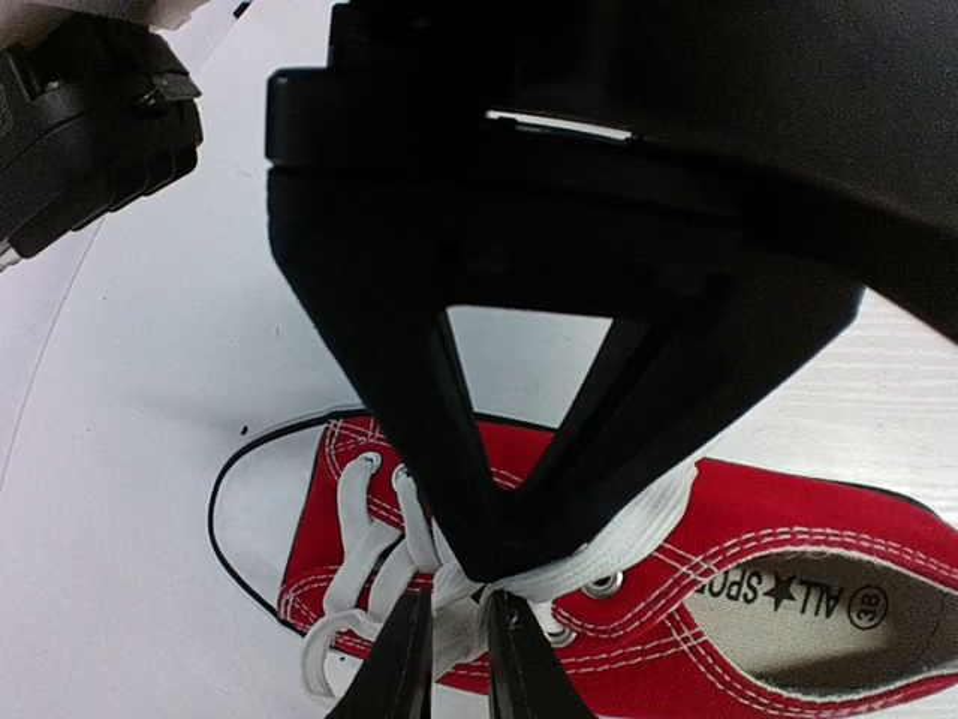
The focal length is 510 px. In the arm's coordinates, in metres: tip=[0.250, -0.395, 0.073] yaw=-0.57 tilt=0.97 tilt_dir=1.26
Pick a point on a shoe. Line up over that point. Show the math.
Shoe: at (797, 598)
Spot straight below the gripper: (483, 607)
Offset right in the image ≈ 0.078 m
Offset up in the image ≈ -0.007 m
Image right, in the arm's axes = (cos(yaw), sin(yaw)) = (cos(-0.57), sin(-0.57)) = (0.842, -0.540)
Image up, in the arm's axes = (-sin(yaw), cos(yaw)) = (0.540, 0.842)
Move = offset right × image right + offset up × image up = 0.078 × (0.842, -0.540) + (-0.007) × (0.540, 0.842) = (0.062, -0.048) m
Target = tip + move = (0.250, -0.395) + (0.062, -0.048) = (0.312, -0.443) m
Length of the move = √(0.062² + (-0.048)²) = 0.078 m
Lined up before moving (within 0.02 m)? 0.078 ≥ 0.02, so no
